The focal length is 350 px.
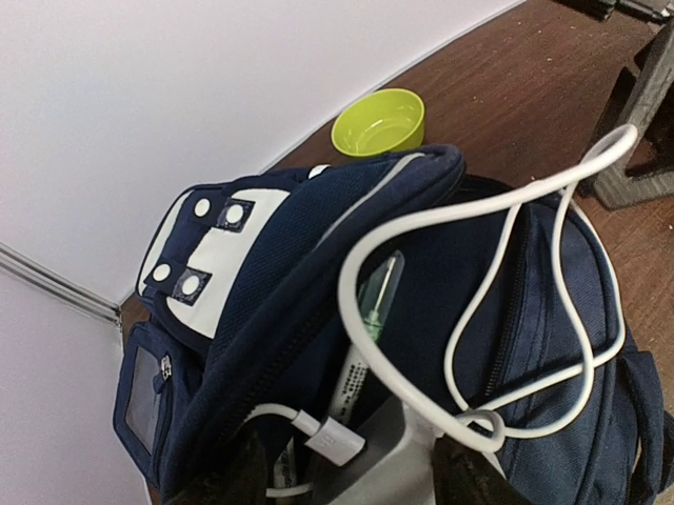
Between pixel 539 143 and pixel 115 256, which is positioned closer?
pixel 539 143

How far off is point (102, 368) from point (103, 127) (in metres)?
0.38

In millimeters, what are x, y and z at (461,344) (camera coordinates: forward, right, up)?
(137, 47, -33)

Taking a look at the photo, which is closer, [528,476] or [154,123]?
[528,476]

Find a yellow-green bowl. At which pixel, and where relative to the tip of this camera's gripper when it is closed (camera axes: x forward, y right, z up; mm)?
(382, 121), offset (330, 46, 232)

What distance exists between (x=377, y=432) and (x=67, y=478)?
1.551ft

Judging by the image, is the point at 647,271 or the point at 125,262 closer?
the point at 647,271

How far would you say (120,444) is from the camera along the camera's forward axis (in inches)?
16.27

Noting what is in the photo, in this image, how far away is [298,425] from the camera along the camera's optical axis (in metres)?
0.10

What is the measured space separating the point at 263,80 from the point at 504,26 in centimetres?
40.0

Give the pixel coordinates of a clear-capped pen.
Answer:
(374, 300)

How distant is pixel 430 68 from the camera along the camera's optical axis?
1.547 feet

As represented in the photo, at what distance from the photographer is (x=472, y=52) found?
0.45 m

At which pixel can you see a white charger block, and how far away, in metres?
(399, 453), 0.094 metres

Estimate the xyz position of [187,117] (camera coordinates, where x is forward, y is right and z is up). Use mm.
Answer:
(434, -220, 204)

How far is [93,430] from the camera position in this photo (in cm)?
38.9

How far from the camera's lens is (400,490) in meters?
0.09

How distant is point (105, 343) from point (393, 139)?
57.8 cm

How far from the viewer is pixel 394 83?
489mm

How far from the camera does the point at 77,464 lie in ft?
1.08
